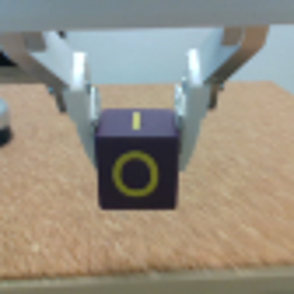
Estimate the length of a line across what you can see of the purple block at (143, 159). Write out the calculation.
Physical size ≈ 3.9 cm
Edge pixels: (96, 159), (176, 159)
Size in the image = 176 - 96 = 80 px
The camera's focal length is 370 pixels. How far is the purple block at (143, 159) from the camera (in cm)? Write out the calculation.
Distance from the camera = focal length × physical size / size in the image = 370 × 3.9 / 80 = 18.0 cm
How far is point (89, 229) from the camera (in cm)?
25.1
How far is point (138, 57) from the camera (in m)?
1.03
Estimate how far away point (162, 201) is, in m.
0.19
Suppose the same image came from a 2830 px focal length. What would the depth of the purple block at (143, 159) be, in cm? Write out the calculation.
Distance from the camera = focal length × physical size / size in the image = 2830 × 3.9 / 80 = 138.0 cm
